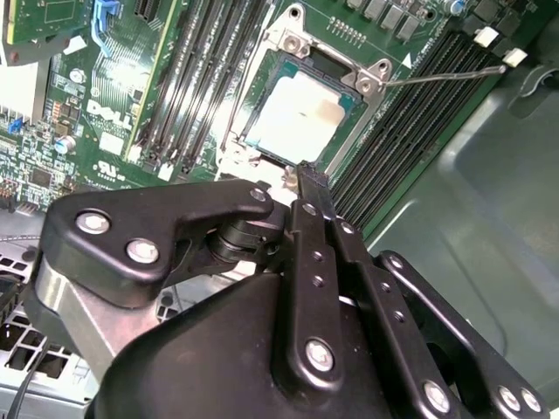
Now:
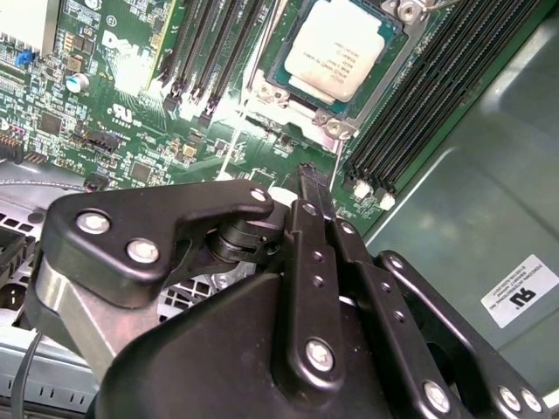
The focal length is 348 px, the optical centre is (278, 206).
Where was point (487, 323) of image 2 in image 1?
hidden
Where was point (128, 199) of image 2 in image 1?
on the gripper
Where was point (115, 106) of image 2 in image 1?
[100, 162]
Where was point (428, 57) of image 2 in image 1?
[387, 122]
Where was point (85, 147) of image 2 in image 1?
hidden
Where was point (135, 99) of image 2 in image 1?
[118, 157]
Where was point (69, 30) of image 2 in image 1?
[57, 100]
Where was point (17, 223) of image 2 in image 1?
[12, 261]
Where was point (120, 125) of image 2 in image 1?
[106, 179]
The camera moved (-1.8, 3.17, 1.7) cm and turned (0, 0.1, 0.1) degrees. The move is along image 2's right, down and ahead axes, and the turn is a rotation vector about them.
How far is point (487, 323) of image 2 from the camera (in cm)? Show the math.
In image 1: hidden, so can't triangulate
Estimated depth ≈ 14.8 cm
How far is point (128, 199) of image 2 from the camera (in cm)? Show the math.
In image 1: it moves with the camera, so can't triangulate
Estimated depth ≈ 8.4 cm
